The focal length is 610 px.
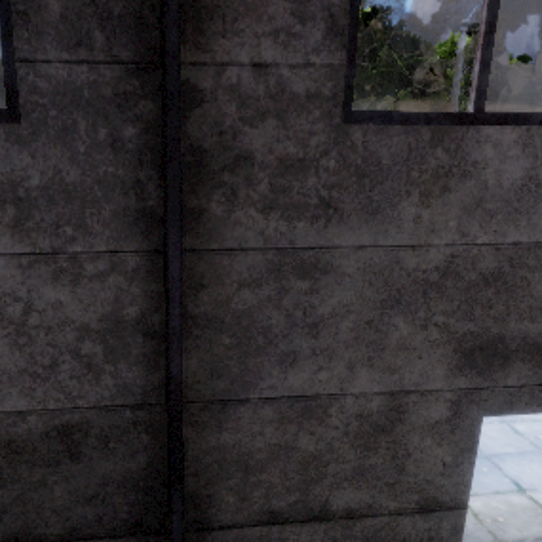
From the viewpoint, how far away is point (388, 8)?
30.6m

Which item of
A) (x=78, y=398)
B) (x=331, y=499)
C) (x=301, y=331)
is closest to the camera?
(x=78, y=398)

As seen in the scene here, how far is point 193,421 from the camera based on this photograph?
17.0 ft

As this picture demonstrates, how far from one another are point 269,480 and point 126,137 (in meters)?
3.26

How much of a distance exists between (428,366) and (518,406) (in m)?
1.06

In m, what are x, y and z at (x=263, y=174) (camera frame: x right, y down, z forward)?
(-0.09, -0.73, 4.87)

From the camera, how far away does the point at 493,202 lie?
213 inches

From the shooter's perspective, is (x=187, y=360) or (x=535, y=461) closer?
(x=187, y=360)

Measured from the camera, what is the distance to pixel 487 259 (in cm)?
551

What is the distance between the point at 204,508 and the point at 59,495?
1.32 m

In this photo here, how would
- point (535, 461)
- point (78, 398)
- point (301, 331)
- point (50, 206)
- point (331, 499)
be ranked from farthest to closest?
point (535, 461), point (331, 499), point (301, 331), point (78, 398), point (50, 206)

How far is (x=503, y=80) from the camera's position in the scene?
137 ft

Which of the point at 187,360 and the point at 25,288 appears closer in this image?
the point at 25,288

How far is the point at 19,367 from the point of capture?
15.5 feet

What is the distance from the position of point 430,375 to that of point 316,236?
1.73 metres

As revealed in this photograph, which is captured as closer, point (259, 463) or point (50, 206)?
point (50, 206)

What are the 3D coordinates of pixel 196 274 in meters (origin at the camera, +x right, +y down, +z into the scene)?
(-0.62, 0.05, 4.91)

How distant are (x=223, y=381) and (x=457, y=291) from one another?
217 cm

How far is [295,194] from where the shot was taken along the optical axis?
4.97 m

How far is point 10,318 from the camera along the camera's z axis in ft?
15.2

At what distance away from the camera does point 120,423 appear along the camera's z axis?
198 inches

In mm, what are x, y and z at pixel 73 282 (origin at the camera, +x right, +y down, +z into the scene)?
(-1580, 105, 4682)

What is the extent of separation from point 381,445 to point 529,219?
236 cm
